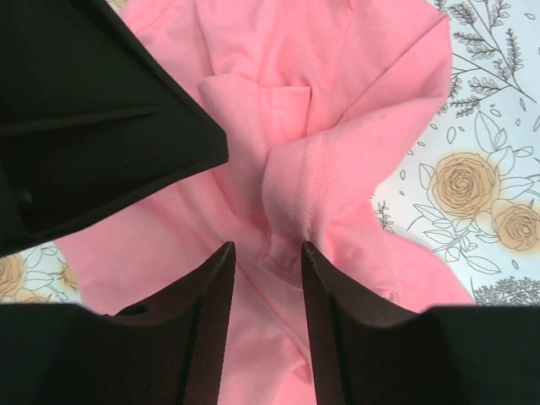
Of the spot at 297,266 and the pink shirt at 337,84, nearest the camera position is the spot at 297,266.
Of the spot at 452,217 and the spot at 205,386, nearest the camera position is the spot at 205,386.
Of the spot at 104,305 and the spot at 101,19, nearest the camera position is the spot at 101,19.
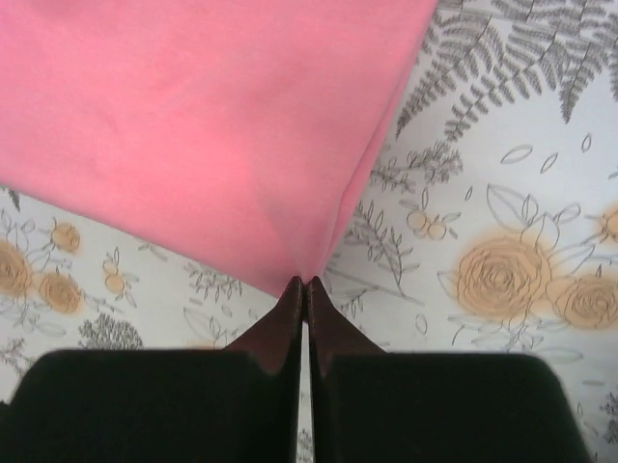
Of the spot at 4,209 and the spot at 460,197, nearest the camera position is the spot at 460,197.
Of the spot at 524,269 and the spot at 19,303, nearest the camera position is the spot at 524,269.
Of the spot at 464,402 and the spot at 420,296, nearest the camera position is the spot at 464,402.
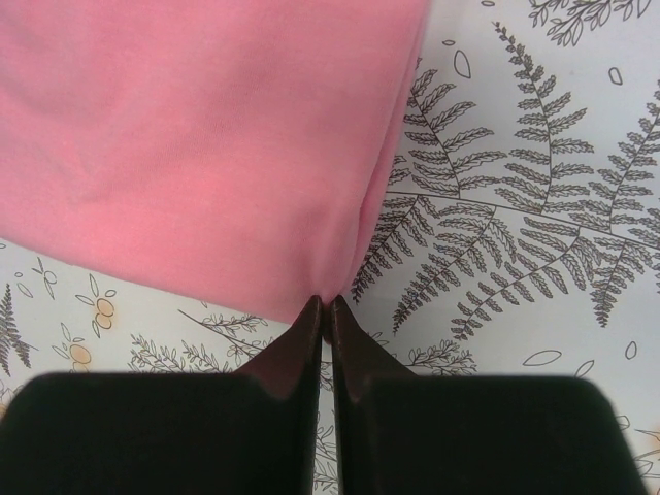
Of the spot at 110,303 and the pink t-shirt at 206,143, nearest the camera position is the pink t-shirt at 206,143.
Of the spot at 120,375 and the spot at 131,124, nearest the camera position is the spot at 120,375.
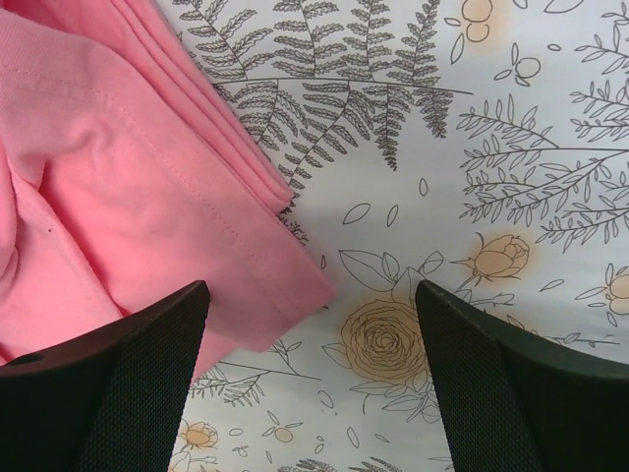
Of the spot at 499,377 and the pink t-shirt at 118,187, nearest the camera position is the spot at 499,377.
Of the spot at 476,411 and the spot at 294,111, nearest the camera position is the spot at 476,411.
